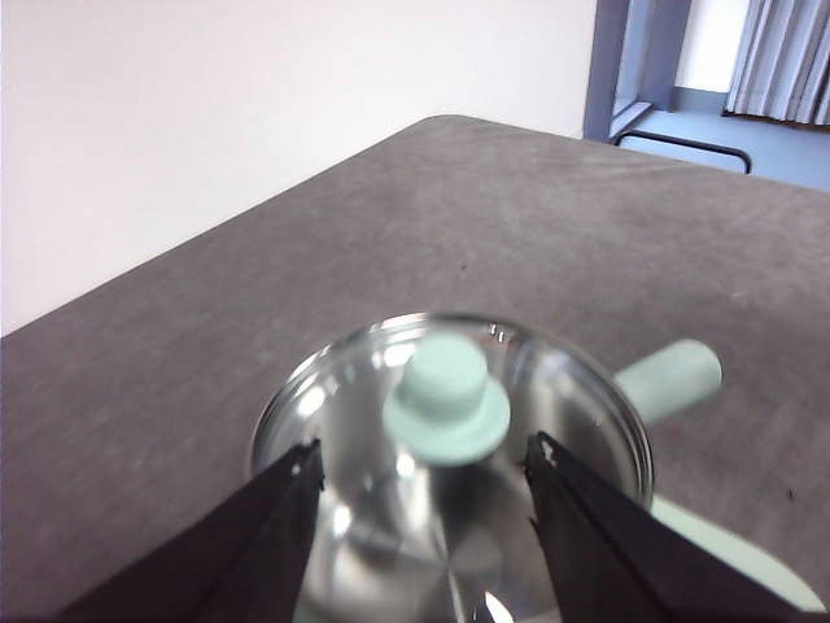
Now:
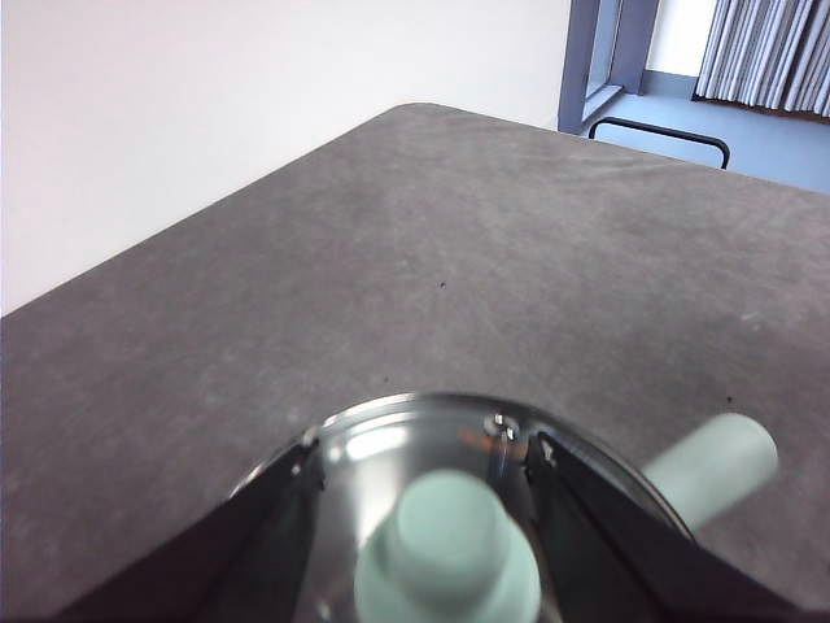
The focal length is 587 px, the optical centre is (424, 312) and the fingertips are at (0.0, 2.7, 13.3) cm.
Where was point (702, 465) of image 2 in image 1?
[658, 375]
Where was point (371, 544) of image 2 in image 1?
[394, 389]
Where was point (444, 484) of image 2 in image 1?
[446, 341]
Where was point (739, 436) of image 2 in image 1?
[692, 357]
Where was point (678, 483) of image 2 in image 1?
[638, 386]
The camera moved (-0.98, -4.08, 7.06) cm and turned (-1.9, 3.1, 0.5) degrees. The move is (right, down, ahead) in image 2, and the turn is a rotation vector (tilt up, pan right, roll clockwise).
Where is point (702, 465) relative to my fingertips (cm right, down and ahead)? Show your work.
In image 1: (658, 375)
Lens distortion: small
Corrected for the turn = (658, 375) rotated by (1.9, -3.1, -0.5) degrees = (622, 352)
Parallax in y = 352 - 465 = -113 px
Pixels from centre = 352 - 312 = 40 px
Depth = (focal length * move down - pixels from centre * move ahead) / parallax = (587 * (-4.08) - 40 * 7.06) / (-113) = (-2394.96 - 282.4) / (-113) = -2677.36 / (-113) = 23.7 cm
Right of the camera = (x - centre x) * depth / focal length = (702 - 424) * 23.7 / 587 = 11.2 cm
Down from the camera = (y - centre y) * depth / focal length = (465 - 312) * 23.7 / 587 = 6.2 cm
From the fingertips = (right, down, depth) - fingertips = (11.2, 6.2, 23.7) - (0.0, 2.7, 13.3) = (11.2, 3.5, 10.4) cm
Between the fingers? no
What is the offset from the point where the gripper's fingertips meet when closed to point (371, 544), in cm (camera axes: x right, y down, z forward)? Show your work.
In image 1: (394, 389)
Lens distortion: small
Corrected for the turn = (394, 389) rotated by (1.9, -3.1, -0.5) degrees = (363, 370)
Parallax in y = 370 - 544 = -174 px
Pixels from centre = 370 - 312 = 58 px
Depth = (focal length * move down - pixels from centre * move ahead) / parallax = (587 * (-4.08) - 58 * 7.06) / (-174) = (-2394.96 - 409.48) / (-174) = -2804.44 / (-174) = 16.1 cm
Right of the camera = (x - centre x) * depth / focal length = (371 - 424) * 16.1 / 587 = -1.5 cm
Down from the camera = (y - centre y) * depth / focal length = (544 - 312) * 16.1 / 587 = 6.4 cm
From the fingertips = (right, down, depth) - fingertips = (-1.5, 6.4, 16.1) - (0.0, 2.7, 13.3) = (-1.5, 3.7, 2.8) cm
Between the fingers? no
